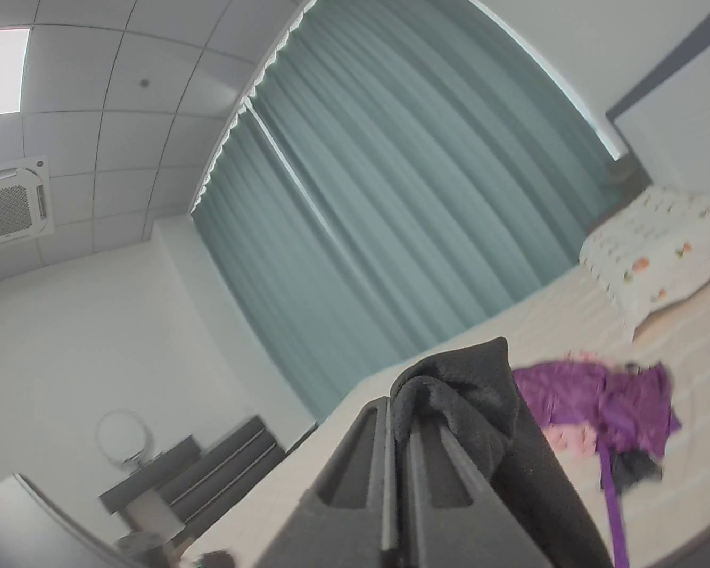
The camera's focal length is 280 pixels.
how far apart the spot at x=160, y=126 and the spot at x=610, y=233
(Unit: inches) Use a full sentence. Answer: The distance of the spot at x=160, y=126 from the spot at x=610, y=233 is about 117.9 inches.
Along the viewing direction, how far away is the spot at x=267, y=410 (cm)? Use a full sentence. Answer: The spot at x=267, y=410 lies at roughly 268.3 centimetres from the camera.
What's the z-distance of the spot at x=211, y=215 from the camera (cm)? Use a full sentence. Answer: The spot at x=211, y=215 appears at a camera distance of 288.5 centimetres.
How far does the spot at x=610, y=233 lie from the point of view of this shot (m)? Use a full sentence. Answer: The spot at x=610, y=233 is at a depth of 0.709 metres.
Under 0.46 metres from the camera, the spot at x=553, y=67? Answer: no
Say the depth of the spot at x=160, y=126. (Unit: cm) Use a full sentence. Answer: The spot at x=160, y=126 is at a depth of 184.0 centimetres.
